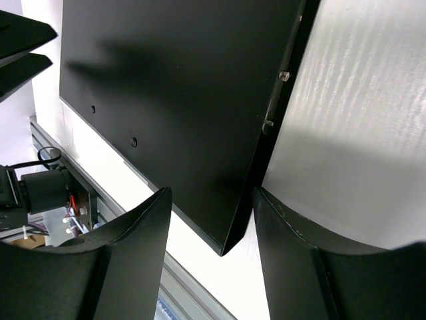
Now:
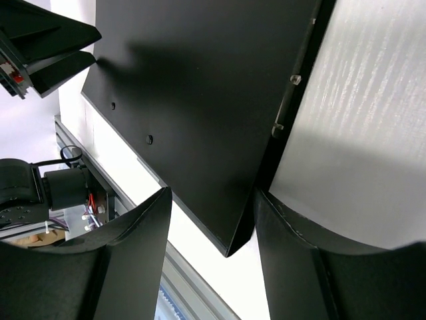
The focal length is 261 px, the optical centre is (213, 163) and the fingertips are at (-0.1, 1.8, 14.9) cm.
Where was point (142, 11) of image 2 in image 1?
[121, 9]
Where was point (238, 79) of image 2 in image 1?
[223, 78]
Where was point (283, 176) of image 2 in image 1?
[275, 173]
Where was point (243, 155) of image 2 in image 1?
[233, 153]
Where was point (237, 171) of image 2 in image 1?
[228, 169]
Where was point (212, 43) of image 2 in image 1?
[194, 42]
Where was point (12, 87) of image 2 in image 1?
out of view
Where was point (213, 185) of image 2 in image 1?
[203, 184]
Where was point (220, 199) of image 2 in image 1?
[211, 198]
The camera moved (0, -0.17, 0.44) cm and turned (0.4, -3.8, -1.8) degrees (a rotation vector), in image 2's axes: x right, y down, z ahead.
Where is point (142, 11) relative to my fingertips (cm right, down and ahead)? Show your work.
In image 1: (121, 9)
Lens distortion: small
Without the rotation = (121, 9) rotated by (-0.4, 3.8, 1.8) degrees = (145, 12)
Disparity in x = 145 - 142 = 3 px, too small to triangulate
Depth ≈ 21.6 cm
Right of the camera ≈ -6.0 cm
Down from the camera ≈ -12.7 cm
From the fingertips = (right, down, depth) - fingertips = (-6.0, -12.7, 21.6) - (-0.1, 1.8, 14.9) = (-5.9, -14.5, 6.7) cm
Between the fingers? no
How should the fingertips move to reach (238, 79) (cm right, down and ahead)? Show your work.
In image 1: (223, 78)
Lens distortion: small
Without the rotation = (223, 78) rotated by (-0.4, 3.8, 1.8) degrees = (243, 80)
Disparity in x = 243 - 238 = 5 px, too small to triangulate
Depth ≈ 14.2 cm
Right of the camera = (x - centre x) × depth / focal length = (238 - 213) × 14.2 / 261 = 1.4 cm
Down from the camera = (y - centre y) × depth / focal length = (79 - 163) × 14.2 / 261 = -4.6 cm
From the fingertips = (right, down, depth) - fingertips = (1.4, -4.6, 14.2) - (-0.1, 1.8, 14.9) = (1.5, -6.4, -0.7) cm
Between the fingers? no
